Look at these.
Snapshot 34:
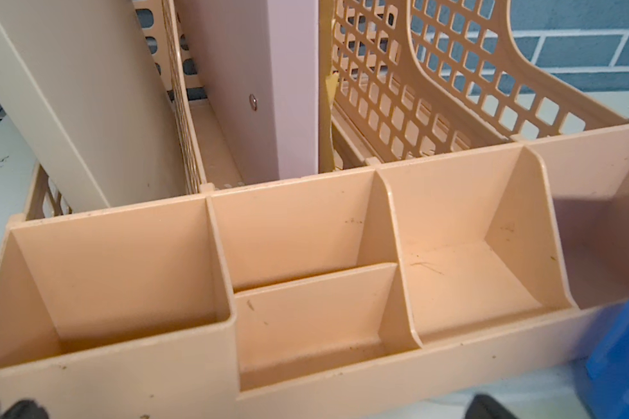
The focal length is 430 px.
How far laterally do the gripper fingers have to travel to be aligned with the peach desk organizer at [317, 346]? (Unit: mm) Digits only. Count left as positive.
-32

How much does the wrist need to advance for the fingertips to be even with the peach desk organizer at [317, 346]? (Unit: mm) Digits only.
91

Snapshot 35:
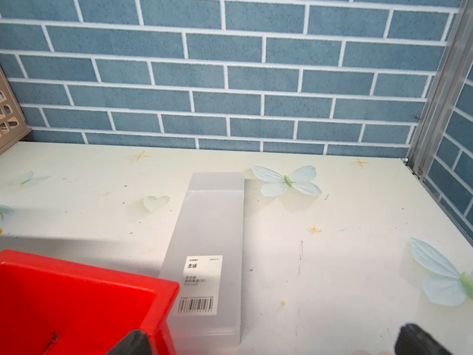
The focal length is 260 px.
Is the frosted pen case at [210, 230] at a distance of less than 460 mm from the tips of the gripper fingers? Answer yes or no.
yes

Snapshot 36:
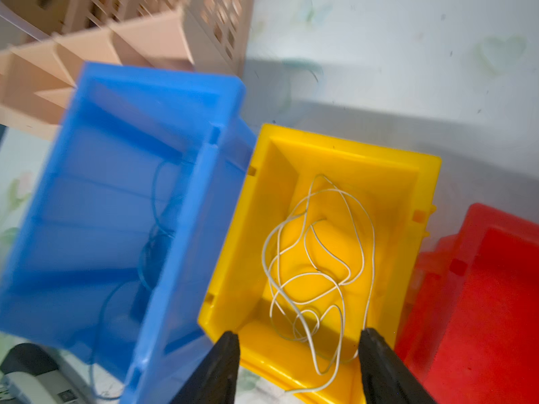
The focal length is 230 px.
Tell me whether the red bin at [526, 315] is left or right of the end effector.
right

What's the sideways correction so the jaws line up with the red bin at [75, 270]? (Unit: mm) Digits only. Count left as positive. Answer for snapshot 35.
118

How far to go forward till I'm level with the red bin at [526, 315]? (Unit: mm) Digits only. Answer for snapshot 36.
57

